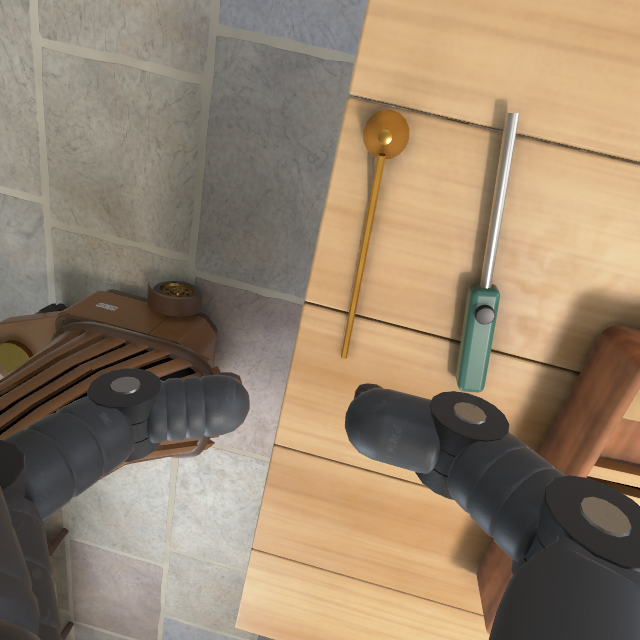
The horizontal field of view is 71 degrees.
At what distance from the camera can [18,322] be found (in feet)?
3.694

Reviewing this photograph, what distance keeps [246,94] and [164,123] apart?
0.225 metres

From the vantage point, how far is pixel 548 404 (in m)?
0.420

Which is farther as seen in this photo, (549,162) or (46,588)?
(549,162)

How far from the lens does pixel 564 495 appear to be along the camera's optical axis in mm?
88

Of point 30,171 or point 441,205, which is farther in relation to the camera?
point 30,171

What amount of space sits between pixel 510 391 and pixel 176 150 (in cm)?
102.4

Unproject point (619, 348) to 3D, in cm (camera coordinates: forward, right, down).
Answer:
(35.0, 23.5, 2.2)

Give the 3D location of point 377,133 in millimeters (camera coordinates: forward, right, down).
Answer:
(317, 41, -133)

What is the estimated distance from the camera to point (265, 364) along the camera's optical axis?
4.443 ft

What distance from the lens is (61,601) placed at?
2.061 meters

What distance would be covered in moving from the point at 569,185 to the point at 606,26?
0.103m

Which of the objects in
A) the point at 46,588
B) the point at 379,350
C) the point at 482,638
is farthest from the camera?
the point at 482,638

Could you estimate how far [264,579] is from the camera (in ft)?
1.932

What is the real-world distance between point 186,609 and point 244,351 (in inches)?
53.14

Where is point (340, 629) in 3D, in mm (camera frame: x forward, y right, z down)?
(607, 28, 422)

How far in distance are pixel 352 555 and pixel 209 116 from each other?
3.282 feet

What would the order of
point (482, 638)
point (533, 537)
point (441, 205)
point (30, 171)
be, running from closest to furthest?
point (533, 537) < point (441, 205) < point (482, 638) < point (30, 171)

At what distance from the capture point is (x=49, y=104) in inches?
44.59

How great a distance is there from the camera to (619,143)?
0.324 meters

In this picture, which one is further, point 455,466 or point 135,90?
point 135,90

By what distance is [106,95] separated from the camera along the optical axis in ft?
3.615

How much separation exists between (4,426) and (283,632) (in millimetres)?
601
